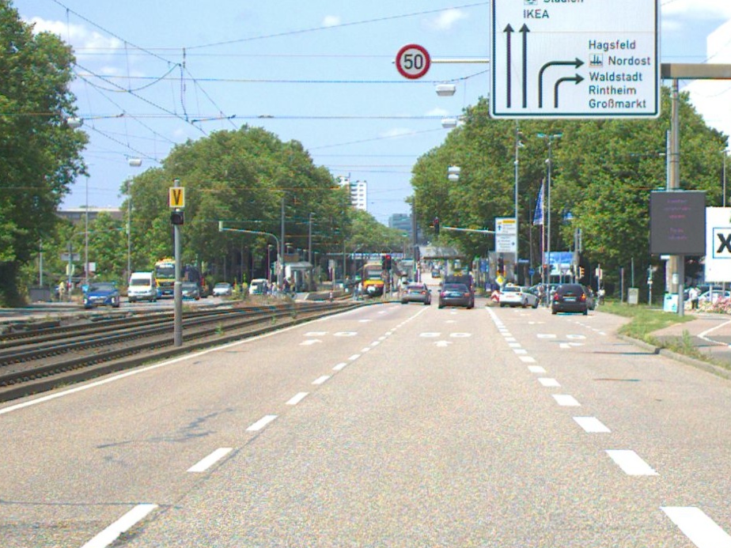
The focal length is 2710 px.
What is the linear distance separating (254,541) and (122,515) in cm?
138

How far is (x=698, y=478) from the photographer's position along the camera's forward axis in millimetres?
19259

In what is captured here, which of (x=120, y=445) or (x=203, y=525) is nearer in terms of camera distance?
(x=203, y=525)

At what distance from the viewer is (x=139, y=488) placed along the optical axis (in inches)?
686

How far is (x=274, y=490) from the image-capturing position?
17.5 meters

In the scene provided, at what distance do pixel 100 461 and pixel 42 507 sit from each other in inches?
138

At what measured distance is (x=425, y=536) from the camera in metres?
14.6

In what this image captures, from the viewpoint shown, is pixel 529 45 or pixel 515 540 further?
pixel 529 45

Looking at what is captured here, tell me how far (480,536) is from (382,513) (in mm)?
1394

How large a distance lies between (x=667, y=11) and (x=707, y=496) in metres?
39.2

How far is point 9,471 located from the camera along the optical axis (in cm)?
1881

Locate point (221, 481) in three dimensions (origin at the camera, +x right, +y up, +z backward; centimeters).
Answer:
(-97, -139, -1828)

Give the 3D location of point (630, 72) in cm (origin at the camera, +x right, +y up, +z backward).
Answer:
(547, 413, -5571)

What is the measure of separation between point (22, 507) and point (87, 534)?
179 centimetres

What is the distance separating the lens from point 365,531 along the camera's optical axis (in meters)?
14.8

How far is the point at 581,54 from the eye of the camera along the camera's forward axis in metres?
55.7

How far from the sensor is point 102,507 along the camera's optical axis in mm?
16081

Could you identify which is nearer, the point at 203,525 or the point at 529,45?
the point at 203,525

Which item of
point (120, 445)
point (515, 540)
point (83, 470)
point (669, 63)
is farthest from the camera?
point (669, 63)

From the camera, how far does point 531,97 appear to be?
5577cm

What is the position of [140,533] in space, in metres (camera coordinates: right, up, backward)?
(-1.21, -1.39, -14.62)

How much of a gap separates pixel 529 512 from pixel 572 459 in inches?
175

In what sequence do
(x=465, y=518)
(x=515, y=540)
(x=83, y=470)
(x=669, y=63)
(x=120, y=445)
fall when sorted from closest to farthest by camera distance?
(x=515, y=540) → (x=465, y=518) → (x=83, y=470) → (x=120, y=445) → (x=669, y=63)
